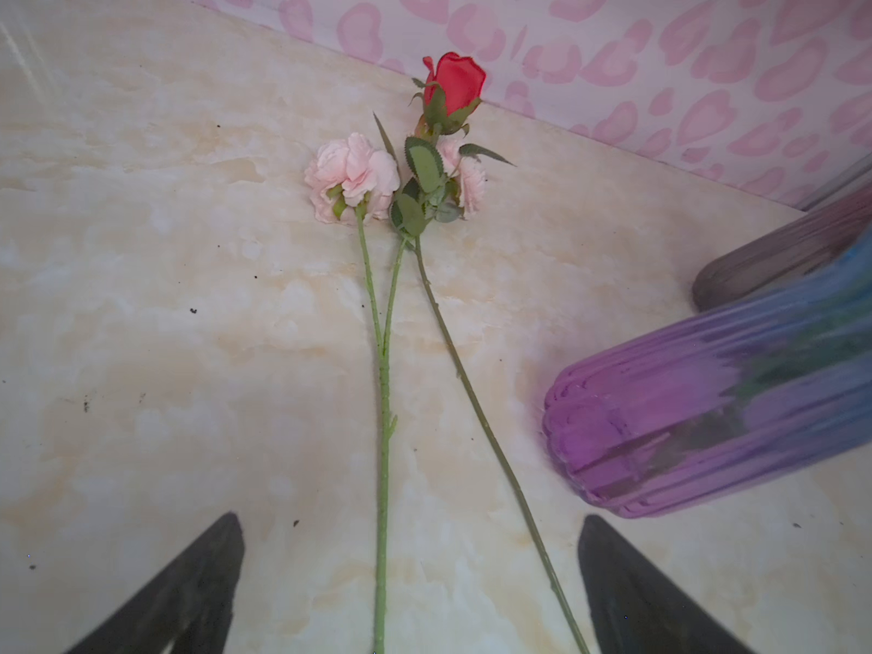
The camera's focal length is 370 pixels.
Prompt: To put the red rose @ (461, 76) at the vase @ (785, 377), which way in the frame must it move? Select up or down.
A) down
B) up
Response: A) down

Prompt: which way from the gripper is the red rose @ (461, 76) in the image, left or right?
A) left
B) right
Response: B) right

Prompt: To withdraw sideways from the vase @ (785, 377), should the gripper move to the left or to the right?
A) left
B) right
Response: A) left

